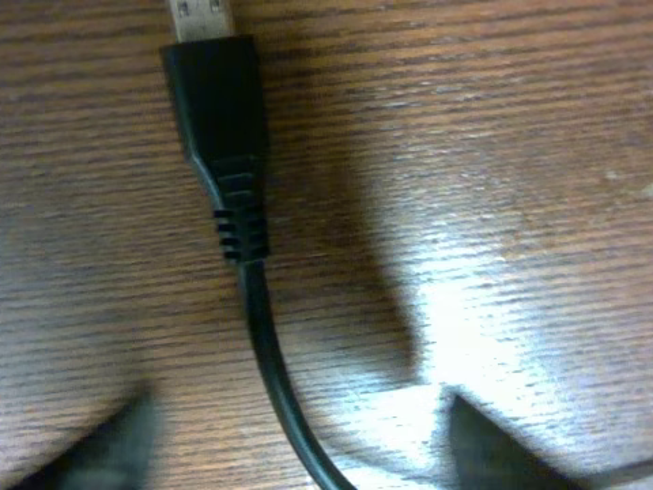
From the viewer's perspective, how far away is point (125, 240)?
8.8 centimetres

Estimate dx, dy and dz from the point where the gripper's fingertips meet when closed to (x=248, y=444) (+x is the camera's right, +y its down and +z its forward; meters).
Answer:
(-0.014, 0.015, 0.014)

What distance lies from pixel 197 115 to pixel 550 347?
96 millimetres

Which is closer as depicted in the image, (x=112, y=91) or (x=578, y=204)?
(x=112, y=91)

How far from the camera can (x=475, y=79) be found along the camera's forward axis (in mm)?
89

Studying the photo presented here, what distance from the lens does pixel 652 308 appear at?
11.1cm

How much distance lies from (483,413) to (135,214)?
7.6 centimetres

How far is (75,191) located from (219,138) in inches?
1.29

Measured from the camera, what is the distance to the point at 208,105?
0.074 m

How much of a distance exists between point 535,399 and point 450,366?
25mm

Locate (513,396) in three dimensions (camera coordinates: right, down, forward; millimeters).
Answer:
(46, 38, 112)

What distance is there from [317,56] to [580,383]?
0.101 m

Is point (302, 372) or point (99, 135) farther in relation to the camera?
point (302, 372)

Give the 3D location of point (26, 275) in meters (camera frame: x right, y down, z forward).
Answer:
(-0.062, 0.006, 0.088)

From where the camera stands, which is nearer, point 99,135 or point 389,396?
point 99,135

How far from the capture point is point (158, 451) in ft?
0.272

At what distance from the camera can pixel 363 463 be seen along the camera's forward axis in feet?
0.371

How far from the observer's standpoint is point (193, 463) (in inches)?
4.25

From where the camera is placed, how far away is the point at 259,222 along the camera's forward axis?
8.3 cm

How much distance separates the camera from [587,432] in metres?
0.119

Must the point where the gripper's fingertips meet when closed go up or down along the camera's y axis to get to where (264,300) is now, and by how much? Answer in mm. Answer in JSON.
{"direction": "up", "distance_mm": 24}

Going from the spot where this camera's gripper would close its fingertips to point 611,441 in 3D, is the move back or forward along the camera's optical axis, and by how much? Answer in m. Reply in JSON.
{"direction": "forward", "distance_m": 0.026}

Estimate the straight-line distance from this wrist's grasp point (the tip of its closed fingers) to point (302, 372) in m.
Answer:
0.010

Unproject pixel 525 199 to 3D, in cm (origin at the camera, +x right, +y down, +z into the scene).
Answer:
(4.3, -1.0, 9.8)

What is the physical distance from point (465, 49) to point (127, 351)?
0.094 metres
